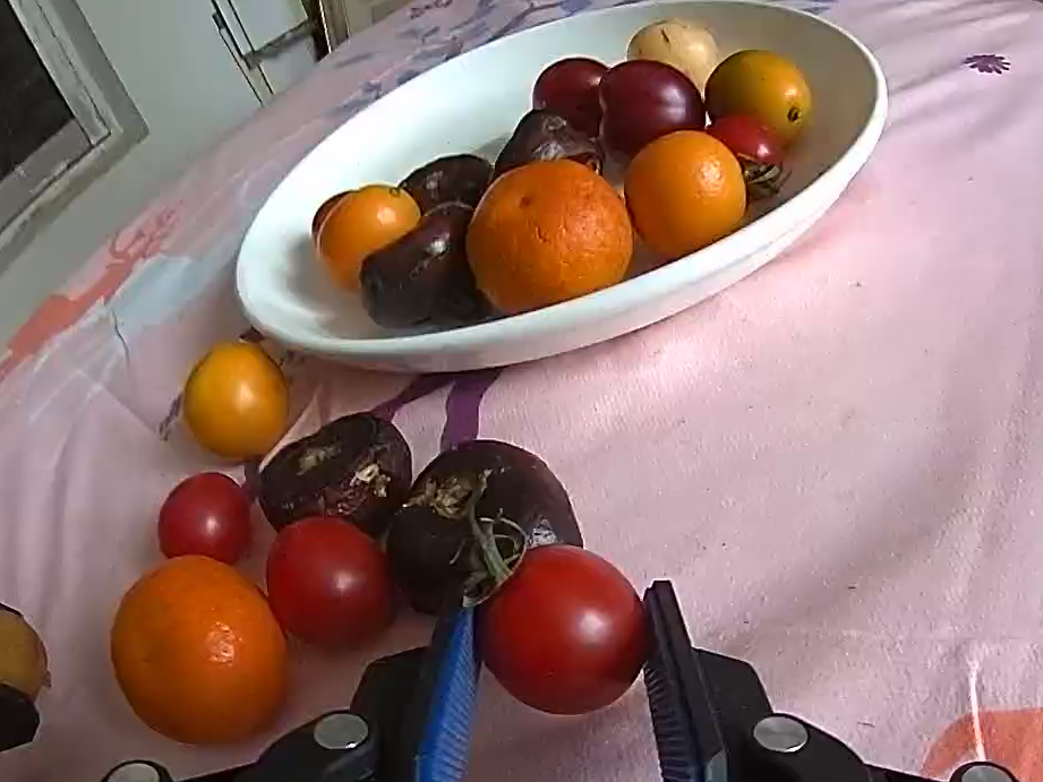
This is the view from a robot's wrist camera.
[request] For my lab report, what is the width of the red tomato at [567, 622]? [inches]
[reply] 1.1
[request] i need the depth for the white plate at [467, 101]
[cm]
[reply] 33.2
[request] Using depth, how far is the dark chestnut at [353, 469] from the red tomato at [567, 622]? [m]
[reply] 0.084
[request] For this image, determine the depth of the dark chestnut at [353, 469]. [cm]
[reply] 17.0
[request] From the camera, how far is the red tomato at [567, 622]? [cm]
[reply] 10.8
